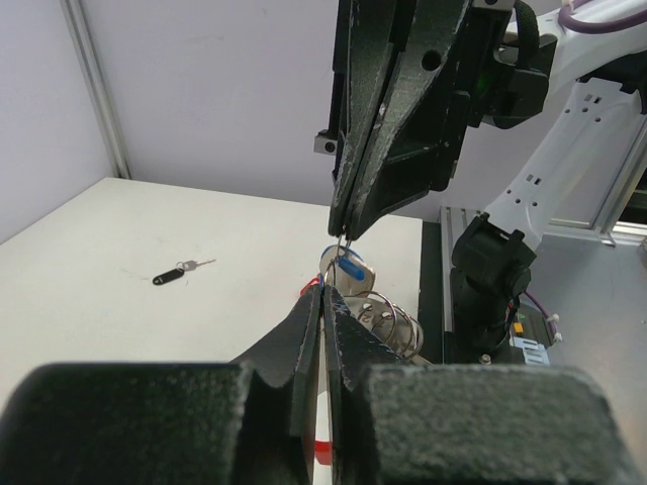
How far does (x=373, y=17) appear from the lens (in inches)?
6.54

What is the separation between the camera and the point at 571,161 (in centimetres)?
42.8

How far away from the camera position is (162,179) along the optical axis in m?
0.92

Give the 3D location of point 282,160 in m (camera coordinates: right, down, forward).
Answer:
(-0.090, -0.184, 0.823)

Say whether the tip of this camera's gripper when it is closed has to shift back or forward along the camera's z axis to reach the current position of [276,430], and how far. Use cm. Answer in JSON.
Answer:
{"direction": "back", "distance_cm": 10.2}

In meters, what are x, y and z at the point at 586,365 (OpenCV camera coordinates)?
(0.327, 0.146, 0.491)

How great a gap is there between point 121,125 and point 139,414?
977 mm

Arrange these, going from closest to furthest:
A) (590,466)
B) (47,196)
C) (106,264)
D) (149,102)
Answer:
(590,466), (106,264), (47,196), (149,102)

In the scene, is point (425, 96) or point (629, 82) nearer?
point (425, 96)

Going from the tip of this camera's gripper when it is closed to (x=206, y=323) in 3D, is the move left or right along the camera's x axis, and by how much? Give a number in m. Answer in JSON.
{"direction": "left", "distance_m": 0.159}

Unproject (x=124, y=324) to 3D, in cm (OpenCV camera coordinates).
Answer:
(-26.9, 10.2, 52.7)

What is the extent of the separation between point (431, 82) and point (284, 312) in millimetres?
437

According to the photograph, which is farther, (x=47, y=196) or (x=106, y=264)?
(x=47, y=196)

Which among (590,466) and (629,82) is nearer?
(590,466)

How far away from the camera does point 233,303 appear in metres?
0.57

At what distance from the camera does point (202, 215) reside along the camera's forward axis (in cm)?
75.8

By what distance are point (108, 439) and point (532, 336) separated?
0.59m

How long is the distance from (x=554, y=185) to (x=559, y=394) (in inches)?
18.72

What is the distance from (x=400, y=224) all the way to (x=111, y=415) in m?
0.74

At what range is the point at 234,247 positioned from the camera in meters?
0.68

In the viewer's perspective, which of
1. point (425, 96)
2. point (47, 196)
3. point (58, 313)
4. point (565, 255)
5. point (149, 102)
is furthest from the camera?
point (149, 102)

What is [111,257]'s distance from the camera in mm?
644

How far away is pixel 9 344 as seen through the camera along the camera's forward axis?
496 mm

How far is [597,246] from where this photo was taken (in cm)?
70.6

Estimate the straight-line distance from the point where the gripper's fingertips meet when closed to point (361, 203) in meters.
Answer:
0.04

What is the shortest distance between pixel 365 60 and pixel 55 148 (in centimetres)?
79.5

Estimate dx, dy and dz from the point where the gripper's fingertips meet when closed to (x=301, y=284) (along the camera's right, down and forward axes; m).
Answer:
(-0.035, 0.037, 0.455)
